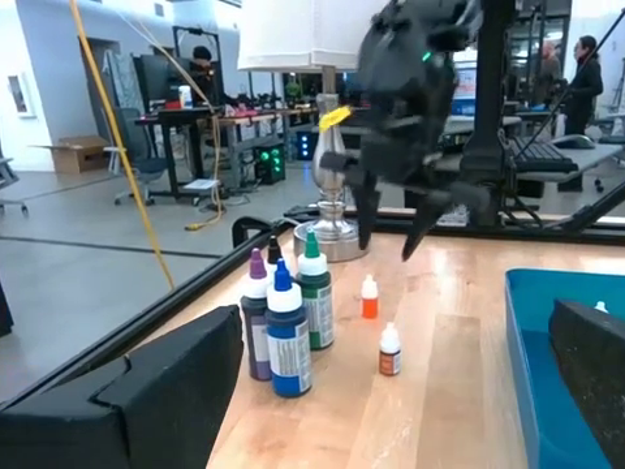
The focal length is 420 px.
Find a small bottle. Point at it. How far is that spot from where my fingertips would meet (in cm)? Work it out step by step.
Where the fingertips would meet: at (392, 312), depth ≈ 11.0 cm
Small bottle: at (389, 343), depth ≈ 38.3 cm
Ahead = object depth - fingertip depth = 38.3 - 11.0 = 27.3 cm
Right of the fingertips ≈ 2.3 cm
Down from the fingertips ≈ 7.6 cm
Total distance = sqrt(ahead^2 + right^2 + down^2) = sqrt(27.3^2 + 2.3^2 + 7.6^2) = 28.4 cm
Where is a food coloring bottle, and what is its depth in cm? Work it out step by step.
Location: (288, 332)
Edge pixels: (281, 259), (293, 397)
Size in pixels = sqrt((293 - 281)^2 + (397 - 259)^2) = 139 px
Physical size ≈ 11.7 cm
Depth = focal length * physical size / size in pixels = 420 * 11.7 / 139 = 35.4 cm
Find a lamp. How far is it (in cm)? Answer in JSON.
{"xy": [302, 34], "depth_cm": 47.1}
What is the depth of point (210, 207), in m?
3.753
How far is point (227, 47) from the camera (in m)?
5.056
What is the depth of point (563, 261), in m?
0.618
